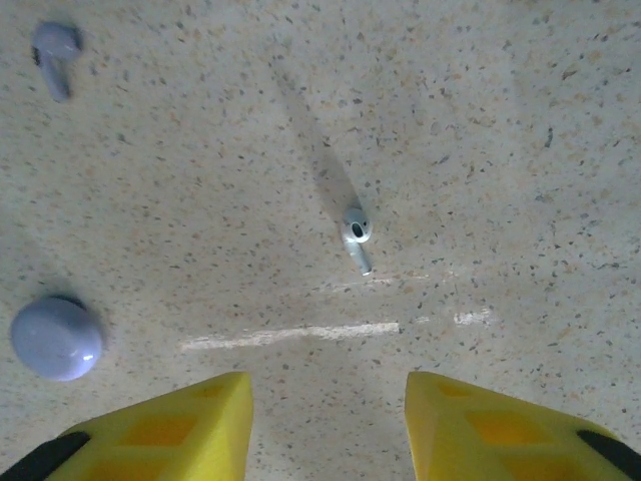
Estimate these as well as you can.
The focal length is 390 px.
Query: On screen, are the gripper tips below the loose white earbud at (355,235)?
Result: yes
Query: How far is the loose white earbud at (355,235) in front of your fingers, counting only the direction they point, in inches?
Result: 3.4 inches
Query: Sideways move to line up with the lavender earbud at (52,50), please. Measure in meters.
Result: 0.118 meters to the left
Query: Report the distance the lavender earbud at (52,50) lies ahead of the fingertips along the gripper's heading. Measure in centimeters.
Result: 11.9 centimeters
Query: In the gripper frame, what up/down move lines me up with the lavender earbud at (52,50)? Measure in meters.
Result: 0.073 meters up
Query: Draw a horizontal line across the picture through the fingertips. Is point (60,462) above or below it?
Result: below
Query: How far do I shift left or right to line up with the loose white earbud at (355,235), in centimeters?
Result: 1.2 centimeters to the right
